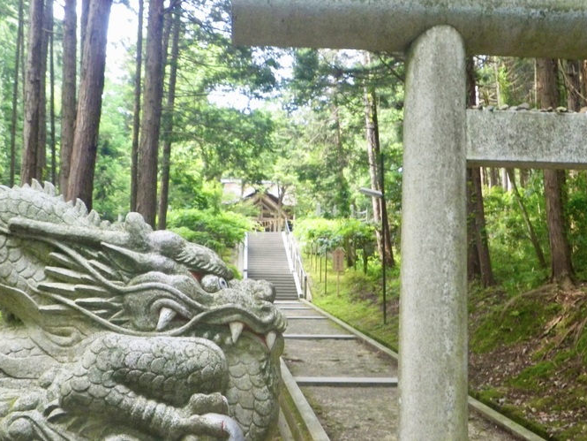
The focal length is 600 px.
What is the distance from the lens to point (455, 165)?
3725 mm

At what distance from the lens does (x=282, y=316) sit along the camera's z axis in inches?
169

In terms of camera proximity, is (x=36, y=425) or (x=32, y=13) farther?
(x=32, y=13)

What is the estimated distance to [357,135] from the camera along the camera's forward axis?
25601mm

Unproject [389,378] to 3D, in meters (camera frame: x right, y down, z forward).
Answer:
(1.49, 2.45, 9.31)

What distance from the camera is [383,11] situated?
3806 millimetres

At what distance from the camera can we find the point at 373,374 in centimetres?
972

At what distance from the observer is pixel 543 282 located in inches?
406

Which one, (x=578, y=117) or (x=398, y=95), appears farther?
(x=398, y=95)

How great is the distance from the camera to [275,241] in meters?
32.2

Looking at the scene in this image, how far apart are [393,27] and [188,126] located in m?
13.1

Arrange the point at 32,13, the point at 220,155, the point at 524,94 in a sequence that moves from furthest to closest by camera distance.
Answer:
the point at 524,94
the point at 220,155
the point at 32,13

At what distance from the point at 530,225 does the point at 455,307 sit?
8.74 meters

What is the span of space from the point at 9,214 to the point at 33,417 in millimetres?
1382

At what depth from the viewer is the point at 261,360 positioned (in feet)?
13.4

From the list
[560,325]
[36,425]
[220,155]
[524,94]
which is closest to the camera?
[36,425]

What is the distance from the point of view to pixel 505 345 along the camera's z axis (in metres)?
9.59

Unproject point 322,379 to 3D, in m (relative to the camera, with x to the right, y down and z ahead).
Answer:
(0.44, 2.42, 9.15)

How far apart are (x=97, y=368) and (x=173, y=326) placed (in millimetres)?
580

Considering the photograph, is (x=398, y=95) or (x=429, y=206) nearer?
(x=429, y=206)

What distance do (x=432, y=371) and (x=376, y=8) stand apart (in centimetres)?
229

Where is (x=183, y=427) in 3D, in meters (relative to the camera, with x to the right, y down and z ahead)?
(-0.65, 1.22, 3.57)

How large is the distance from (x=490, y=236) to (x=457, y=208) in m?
13.7
